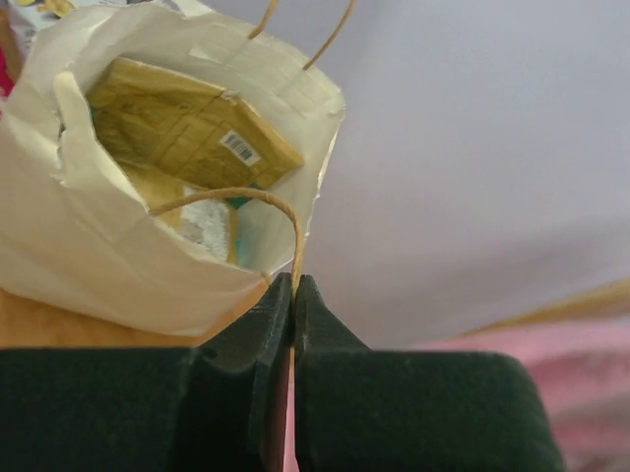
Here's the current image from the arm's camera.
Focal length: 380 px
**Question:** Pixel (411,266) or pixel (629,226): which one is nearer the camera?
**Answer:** pixel (629,226)

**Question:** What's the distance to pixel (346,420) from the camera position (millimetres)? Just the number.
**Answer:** 30

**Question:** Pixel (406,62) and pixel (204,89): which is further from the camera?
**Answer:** pixel (406,62)

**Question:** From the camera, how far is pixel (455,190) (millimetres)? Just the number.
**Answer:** 489

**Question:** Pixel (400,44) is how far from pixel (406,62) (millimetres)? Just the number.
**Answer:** 24

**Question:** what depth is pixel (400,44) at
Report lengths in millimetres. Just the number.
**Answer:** 487

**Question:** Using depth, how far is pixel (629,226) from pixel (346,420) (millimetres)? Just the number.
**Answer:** 506

